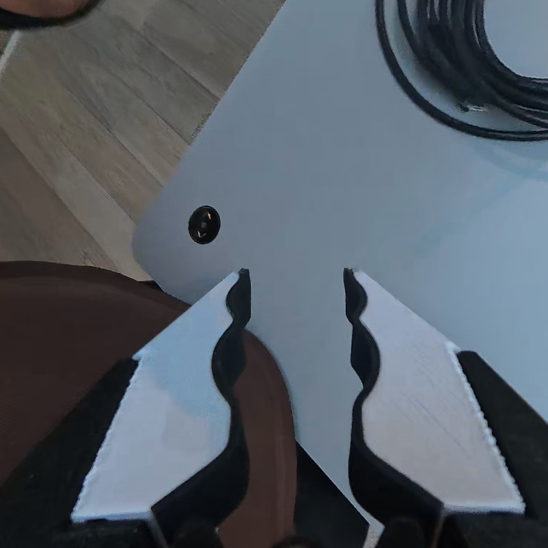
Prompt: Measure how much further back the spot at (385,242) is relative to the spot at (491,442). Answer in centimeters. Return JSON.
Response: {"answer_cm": 23.6}

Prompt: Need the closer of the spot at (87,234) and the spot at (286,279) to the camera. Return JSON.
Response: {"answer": "spot at (286,279)"}

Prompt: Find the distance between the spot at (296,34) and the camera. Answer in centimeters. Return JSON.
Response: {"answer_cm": 36.2}

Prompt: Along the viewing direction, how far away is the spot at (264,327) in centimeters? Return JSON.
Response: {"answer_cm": 34.3}

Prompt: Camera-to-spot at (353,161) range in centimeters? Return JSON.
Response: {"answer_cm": 32.4}

